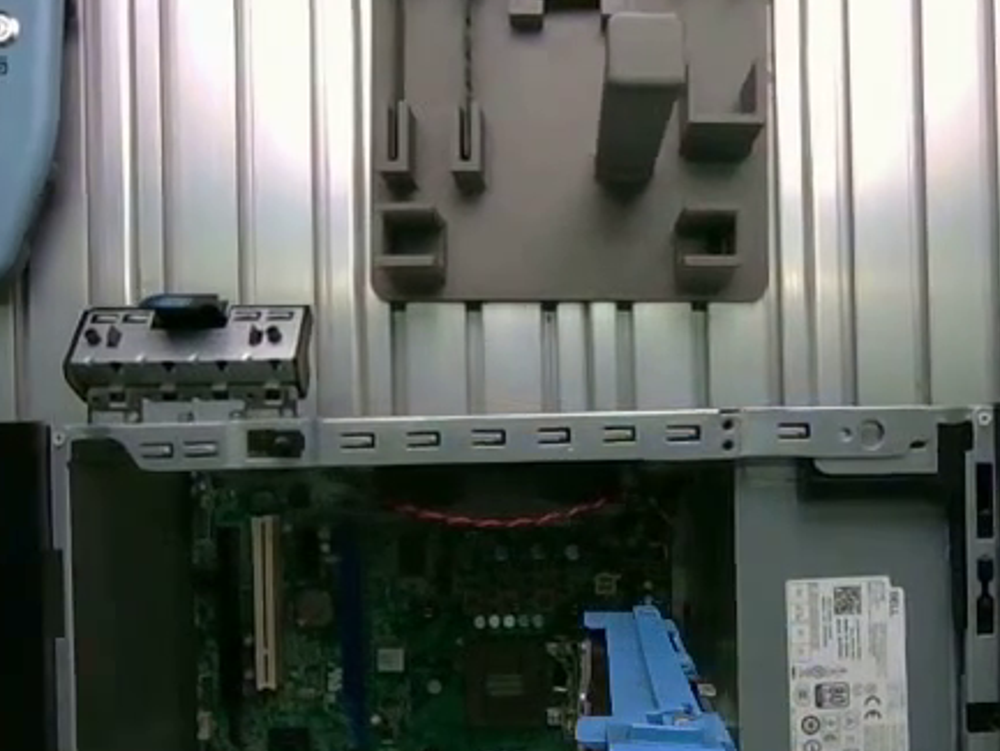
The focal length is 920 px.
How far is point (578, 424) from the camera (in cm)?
31.0
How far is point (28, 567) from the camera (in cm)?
30.7
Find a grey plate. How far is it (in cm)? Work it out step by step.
Location: (553, 202)
Edges: (372, 100), (767, 100)
Size in pixels = 767 - 372 = 395 px
Physical size ~ 20.1 cm
Distance = focal length * physical size / size in pixels = 920 * 20.1 / 395 = 46.8 cm
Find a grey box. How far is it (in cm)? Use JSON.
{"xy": [770, 595], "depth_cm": 32.8}
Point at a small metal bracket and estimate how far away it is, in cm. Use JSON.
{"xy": [188, 352], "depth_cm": 34.7}
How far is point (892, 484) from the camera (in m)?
0.327
